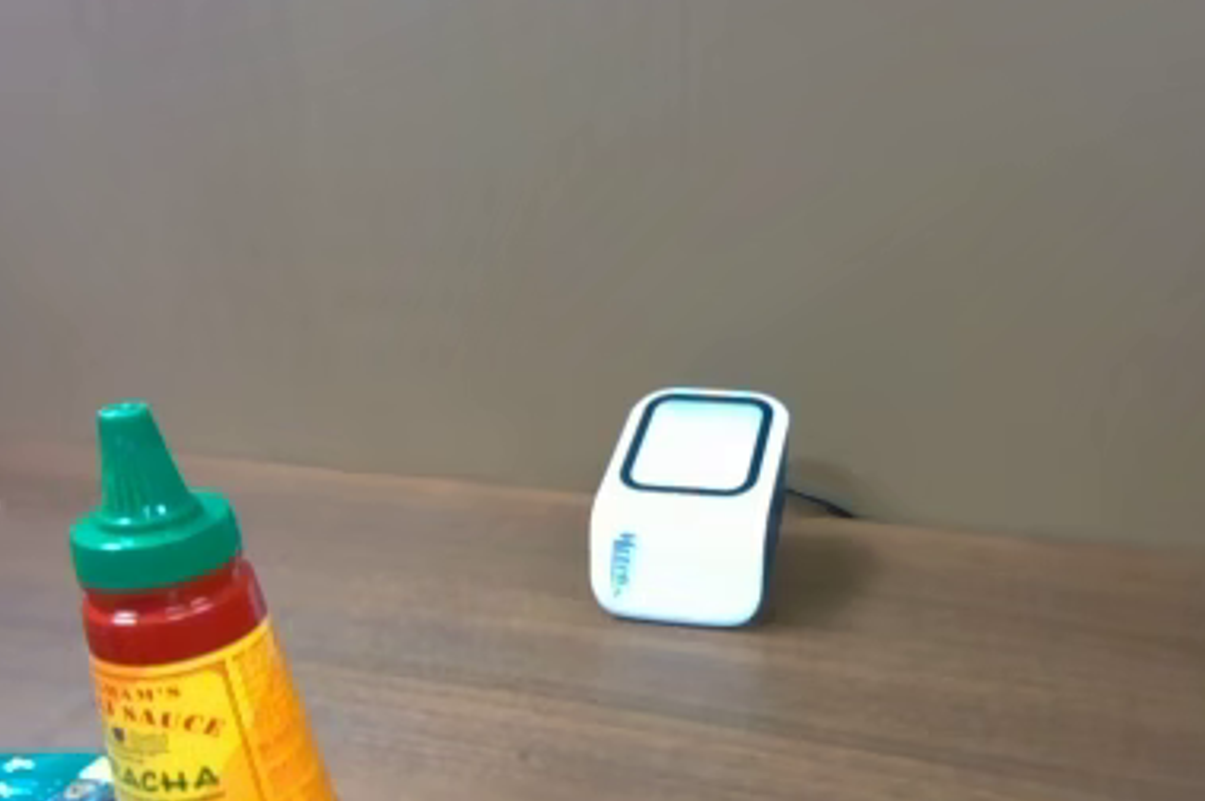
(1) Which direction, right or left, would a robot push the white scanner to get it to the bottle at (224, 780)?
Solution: left
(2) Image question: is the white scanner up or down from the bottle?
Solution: up
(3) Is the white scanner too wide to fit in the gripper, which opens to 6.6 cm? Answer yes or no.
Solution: yes
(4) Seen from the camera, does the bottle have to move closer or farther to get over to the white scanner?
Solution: farther
